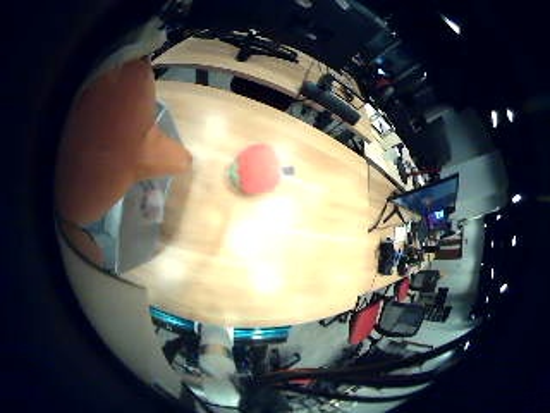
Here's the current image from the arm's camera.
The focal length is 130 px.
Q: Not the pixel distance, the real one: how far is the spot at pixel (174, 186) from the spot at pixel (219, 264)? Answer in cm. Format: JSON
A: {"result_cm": 23.3}
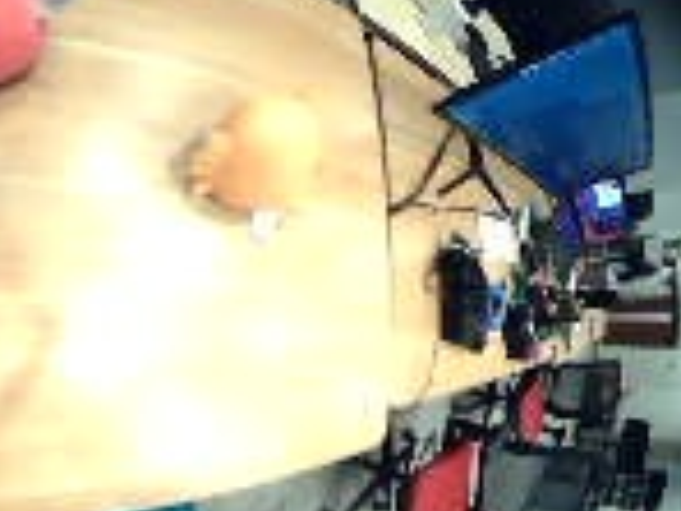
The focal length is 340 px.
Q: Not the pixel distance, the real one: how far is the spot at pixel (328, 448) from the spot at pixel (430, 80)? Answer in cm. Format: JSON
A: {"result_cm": 85.5}
